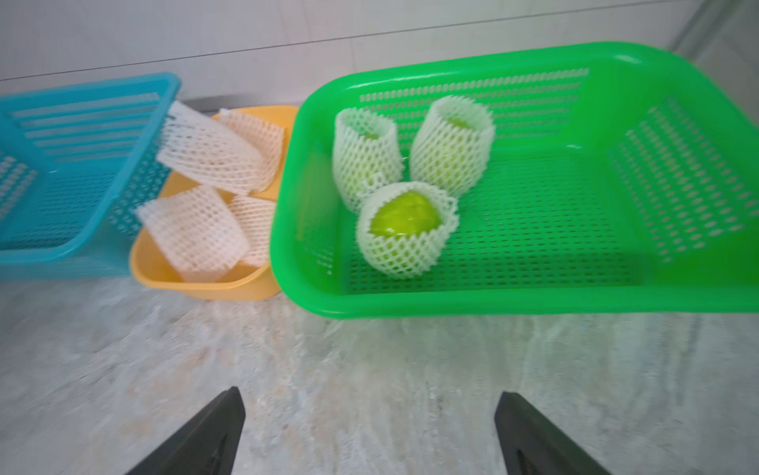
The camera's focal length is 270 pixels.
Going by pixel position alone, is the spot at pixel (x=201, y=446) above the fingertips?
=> No.
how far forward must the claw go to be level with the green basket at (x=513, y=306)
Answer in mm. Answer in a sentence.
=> Counting only the direction the gripper points, the green basket is ahead of the jaw tips by 72 millimeters.
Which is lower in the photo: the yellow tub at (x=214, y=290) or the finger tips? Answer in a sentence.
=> The finger tips are lower in the photo.
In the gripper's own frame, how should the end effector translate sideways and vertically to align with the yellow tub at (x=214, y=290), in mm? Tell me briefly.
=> You'd move 139 millimeters left and 47 millimeters down.
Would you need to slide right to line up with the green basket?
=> yes
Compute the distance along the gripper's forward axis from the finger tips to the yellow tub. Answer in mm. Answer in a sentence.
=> Along the tool axis, the yellow tub sits beyond the tool tip by 135 millimeters.
